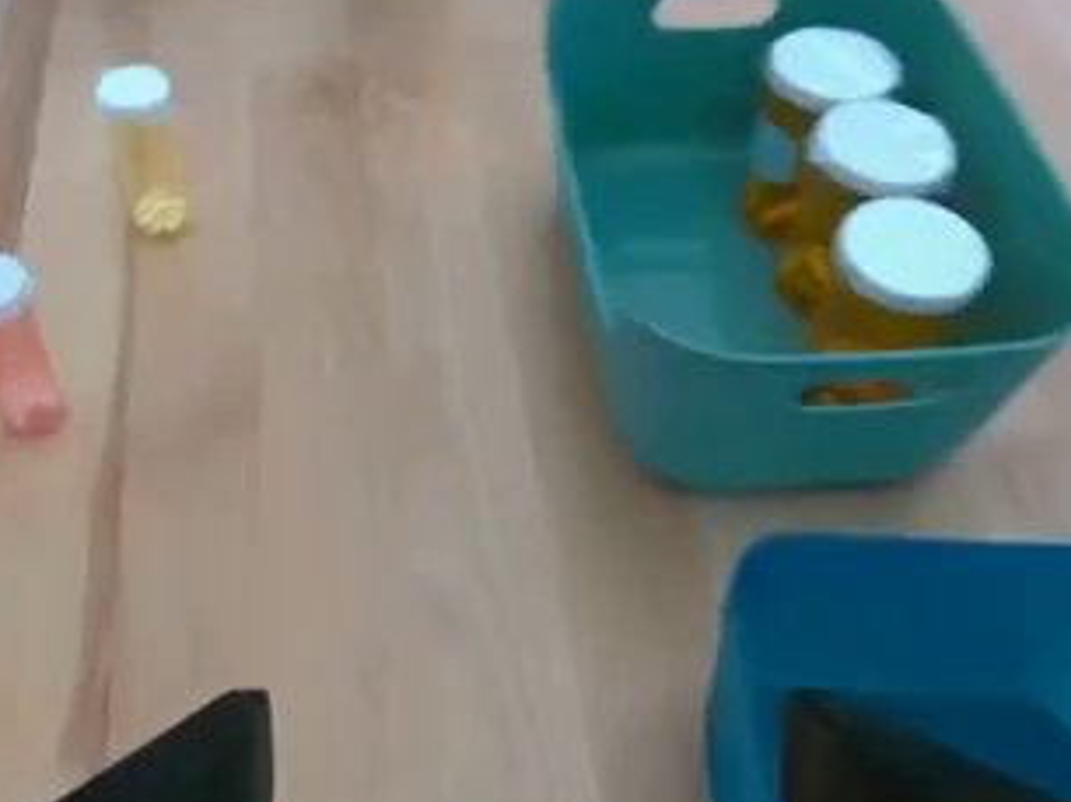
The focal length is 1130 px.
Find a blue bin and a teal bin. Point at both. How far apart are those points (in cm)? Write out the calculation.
Blue bin: pixel (1058, 656), depth ≈ 31.4 cm
Teal bin: pixel (708, 369), depth ≈ 31.5 cm
Offset across the image ≈ 12.7 cm
Depth offset = 31.5 - 31.4 = 0.1 cm
Distance = √(offset across the image² + depth offset²) = √(12.7² + 0.1²) = 12.7 cm
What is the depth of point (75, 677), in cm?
33.7
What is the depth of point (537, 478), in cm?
37.9
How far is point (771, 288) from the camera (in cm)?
42.7
